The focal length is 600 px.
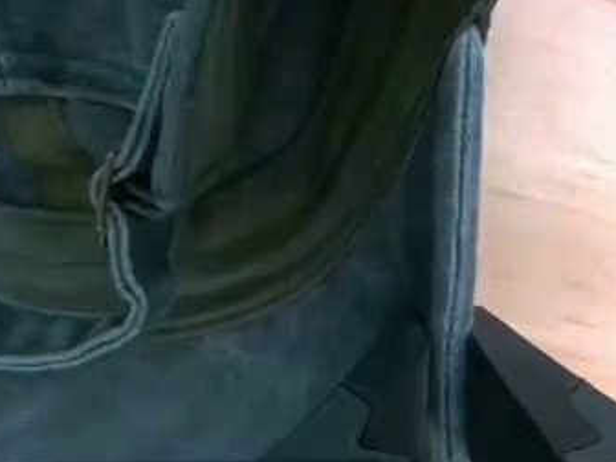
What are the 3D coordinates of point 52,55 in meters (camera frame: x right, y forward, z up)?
(-0.054, 0.138, 0.038)

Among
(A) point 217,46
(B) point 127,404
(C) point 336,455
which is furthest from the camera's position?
(B) point 127,404

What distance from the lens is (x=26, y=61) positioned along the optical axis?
0.139m

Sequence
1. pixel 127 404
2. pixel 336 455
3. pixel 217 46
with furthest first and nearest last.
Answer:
pixel 127 404, pixel 217 46, pixel 336 455

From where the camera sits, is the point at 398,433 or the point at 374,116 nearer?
the point at 398,433

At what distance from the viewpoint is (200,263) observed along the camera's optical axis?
0.471ft

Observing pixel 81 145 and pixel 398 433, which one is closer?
pixel 398 433

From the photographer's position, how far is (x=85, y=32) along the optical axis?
0.446 ft

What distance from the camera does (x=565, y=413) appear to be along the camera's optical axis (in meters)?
0.063

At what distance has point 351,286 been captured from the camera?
0.457 ft

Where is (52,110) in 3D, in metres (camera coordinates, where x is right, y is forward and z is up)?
(-0.055, 0.141, 0.026)

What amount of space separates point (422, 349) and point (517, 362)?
1.4 cm

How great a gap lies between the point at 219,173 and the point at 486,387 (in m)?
0.083

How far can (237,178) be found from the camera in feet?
0.460

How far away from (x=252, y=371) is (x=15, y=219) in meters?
0.065

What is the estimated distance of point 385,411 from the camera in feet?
0.220

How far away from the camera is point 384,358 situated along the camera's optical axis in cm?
8.2

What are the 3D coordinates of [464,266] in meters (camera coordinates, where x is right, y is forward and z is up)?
(0.026, 0.097, -0.006)

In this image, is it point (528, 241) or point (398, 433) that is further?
point (528, 241)

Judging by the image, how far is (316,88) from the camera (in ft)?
0.442

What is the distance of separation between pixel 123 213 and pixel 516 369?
9.7 cm

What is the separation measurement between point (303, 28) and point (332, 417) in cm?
9.1

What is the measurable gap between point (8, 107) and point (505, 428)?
126 millimetres
